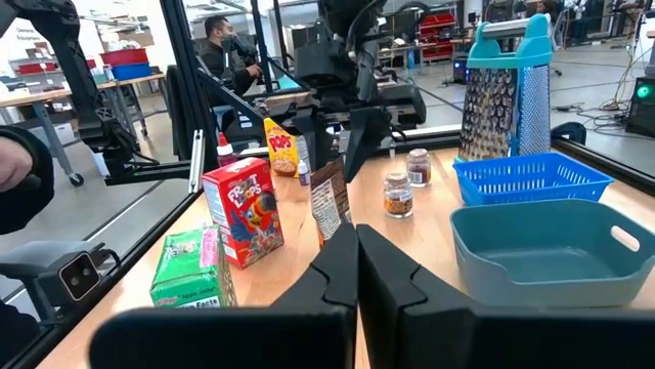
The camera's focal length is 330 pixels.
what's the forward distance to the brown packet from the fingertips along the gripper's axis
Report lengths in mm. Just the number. 236
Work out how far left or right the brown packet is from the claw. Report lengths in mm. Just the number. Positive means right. -6
